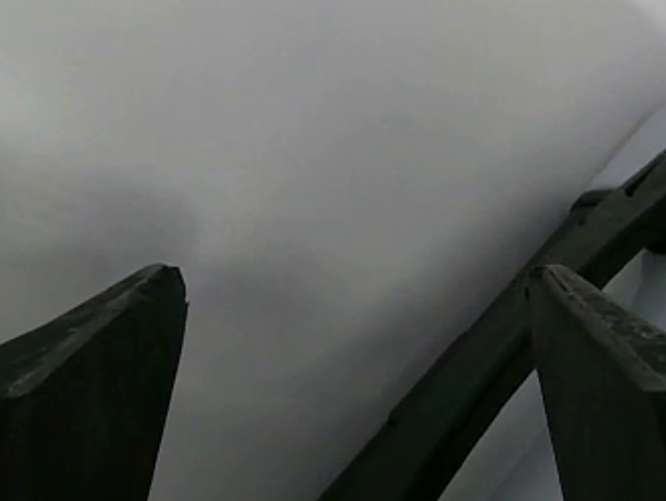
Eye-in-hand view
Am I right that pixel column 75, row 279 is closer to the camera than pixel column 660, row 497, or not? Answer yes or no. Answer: no
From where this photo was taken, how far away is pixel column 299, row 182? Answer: 241 millimeters
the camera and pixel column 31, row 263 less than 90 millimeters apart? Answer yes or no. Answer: no
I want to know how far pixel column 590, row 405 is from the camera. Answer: 114 millimeters
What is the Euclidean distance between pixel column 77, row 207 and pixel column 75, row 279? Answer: 19 millimeters
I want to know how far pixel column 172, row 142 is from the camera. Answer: 225 millimeters
